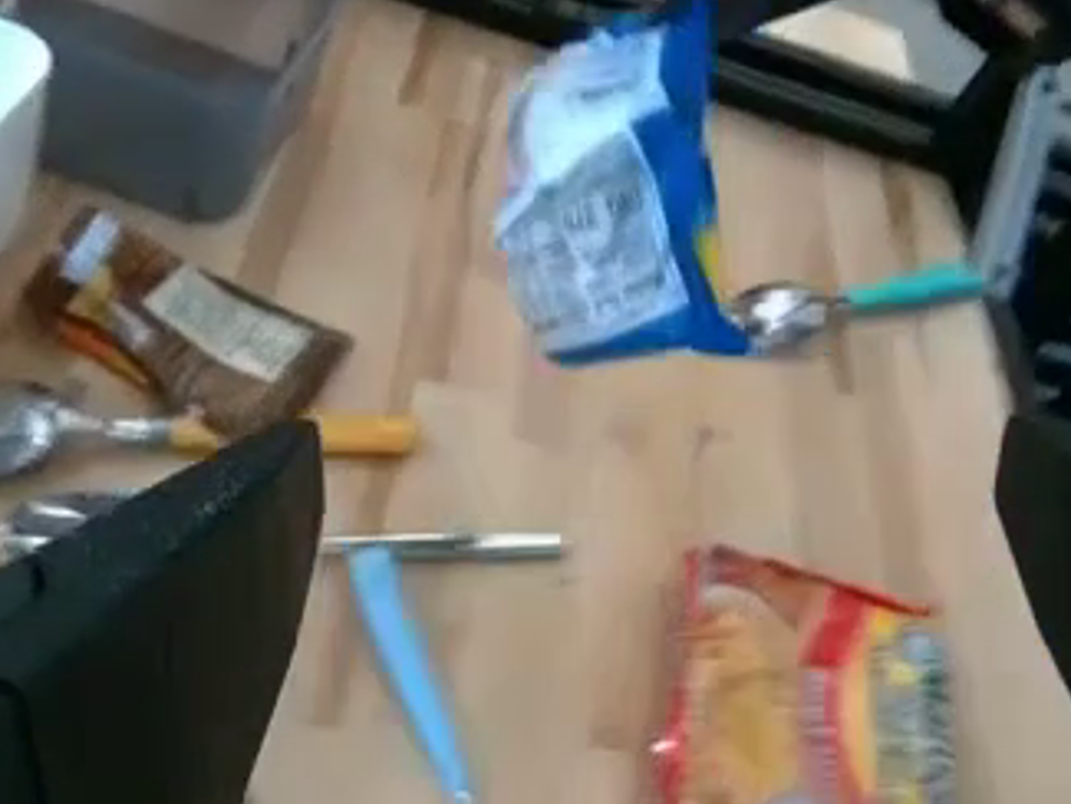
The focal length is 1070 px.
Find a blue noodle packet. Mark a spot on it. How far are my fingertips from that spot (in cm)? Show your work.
Where the fingertips would meet: at (668, 460), depth: about 11.0 cm
Blue noodle packet: at (607, 219), depth: about 30.1 cm
Ahead = object depth - fingertip depth = 30.1 - 11.0 = 19.1 cm
Right of the fingertips: about 0.1 cm
Down from the fingertips: about -3.4 cm
Straight-line distance = sqrt(ahead^2 + right^2 + down^2) = sqrt(19.1^2 + 0.1^2 + (-3.4)^2) = 19.4 cm
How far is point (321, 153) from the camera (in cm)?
54.4
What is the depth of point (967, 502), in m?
0.53
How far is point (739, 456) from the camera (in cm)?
49.7
